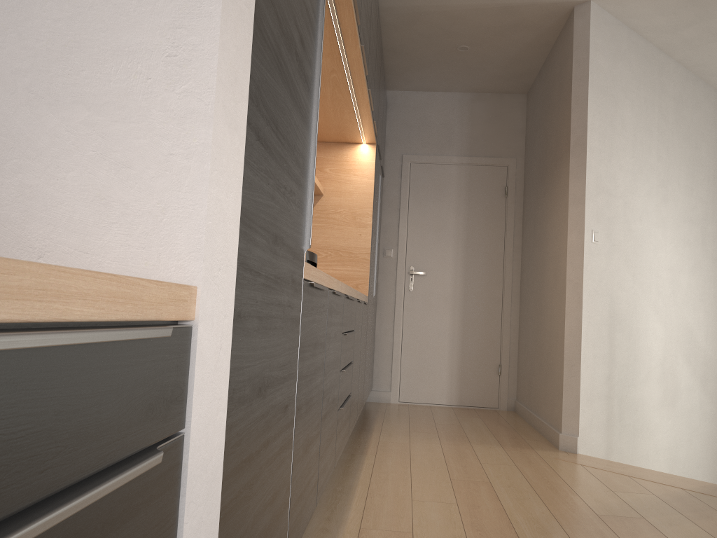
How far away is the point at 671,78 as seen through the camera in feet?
14.7

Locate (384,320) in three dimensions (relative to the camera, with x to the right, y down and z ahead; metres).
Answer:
(0.22, 0.44, 5.30)

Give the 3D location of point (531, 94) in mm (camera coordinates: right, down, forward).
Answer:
(1434, -1451, 5158)

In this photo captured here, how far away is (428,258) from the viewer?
531 cm

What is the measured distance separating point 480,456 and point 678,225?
95.5 inches

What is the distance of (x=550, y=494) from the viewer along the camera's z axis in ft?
8.79

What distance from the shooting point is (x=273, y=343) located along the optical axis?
1.20m

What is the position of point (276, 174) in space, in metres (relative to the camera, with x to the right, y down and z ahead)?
(-0.15, -0.18, 1.15)

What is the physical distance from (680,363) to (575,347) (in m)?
1.37

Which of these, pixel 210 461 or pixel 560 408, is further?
pixel 560 408

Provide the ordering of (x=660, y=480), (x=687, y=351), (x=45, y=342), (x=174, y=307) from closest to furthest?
(x=45, y=342)
(x=174, y=307)
(x=660, y=480)
(x=687, y=351)

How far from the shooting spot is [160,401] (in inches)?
25.8

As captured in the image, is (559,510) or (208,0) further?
(559,510)

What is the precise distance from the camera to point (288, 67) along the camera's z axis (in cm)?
121

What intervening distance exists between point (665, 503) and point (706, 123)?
342cm

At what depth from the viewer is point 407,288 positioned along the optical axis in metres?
5.30

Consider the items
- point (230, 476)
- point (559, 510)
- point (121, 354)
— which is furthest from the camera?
point (559, 510)

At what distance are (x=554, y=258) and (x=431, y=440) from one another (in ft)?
4.63

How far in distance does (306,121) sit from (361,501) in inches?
63.0

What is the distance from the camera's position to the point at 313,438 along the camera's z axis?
1.81 meters

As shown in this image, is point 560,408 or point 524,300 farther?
point 524,300

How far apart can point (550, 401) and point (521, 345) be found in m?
1.10

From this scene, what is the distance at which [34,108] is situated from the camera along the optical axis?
79cm
